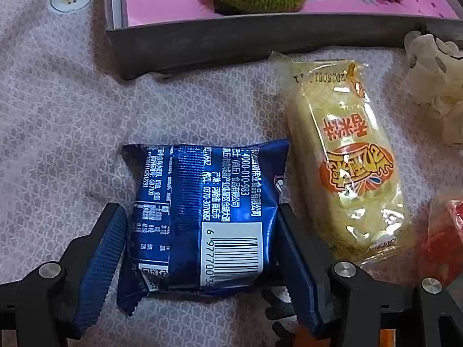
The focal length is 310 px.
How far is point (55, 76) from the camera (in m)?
0.145
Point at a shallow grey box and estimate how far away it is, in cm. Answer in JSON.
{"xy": [174, 46], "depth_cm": 14.3}
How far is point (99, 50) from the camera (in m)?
0.155
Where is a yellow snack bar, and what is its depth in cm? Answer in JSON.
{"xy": [342, 147], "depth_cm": 11.3}
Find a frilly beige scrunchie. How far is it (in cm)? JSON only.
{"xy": [458, 96], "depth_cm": 11.3}
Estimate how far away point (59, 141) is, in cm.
13.0
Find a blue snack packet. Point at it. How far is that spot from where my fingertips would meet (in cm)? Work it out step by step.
Where the fingertips would meet: at (200, 210), depth ~ 13.1 cm
Blue snack packet: at (204, 212), depth ~ 10.5 cm
Ahead = object depth - fingertip depth = 10.5 - 13.1 = -2.6 cm
Right of the fingertips ~ 0.1 cm
Down from the fingertips ~ -0.6 cm
Distance = sqrt(ahead**2 + right**2 + down**2) = sqrt((-2.6)**2 + 0.1**2 + (-0.6)**2) = 2.7 cm
